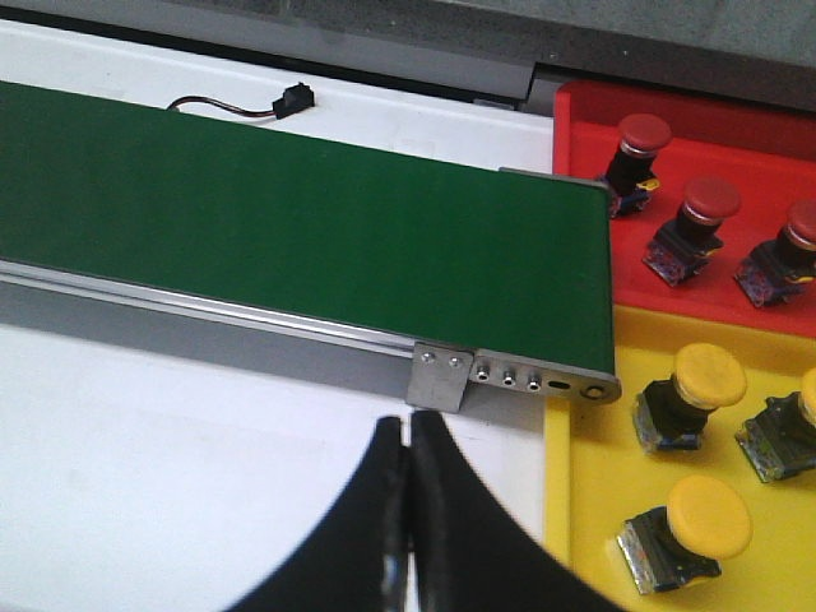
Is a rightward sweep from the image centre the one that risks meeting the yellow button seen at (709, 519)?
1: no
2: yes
2: yes
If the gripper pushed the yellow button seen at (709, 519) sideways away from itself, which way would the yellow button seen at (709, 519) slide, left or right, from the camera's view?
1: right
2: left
1: right
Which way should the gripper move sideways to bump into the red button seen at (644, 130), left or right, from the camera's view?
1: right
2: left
1: right
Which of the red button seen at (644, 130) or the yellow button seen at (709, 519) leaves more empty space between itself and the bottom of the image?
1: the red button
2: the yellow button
1: the red button
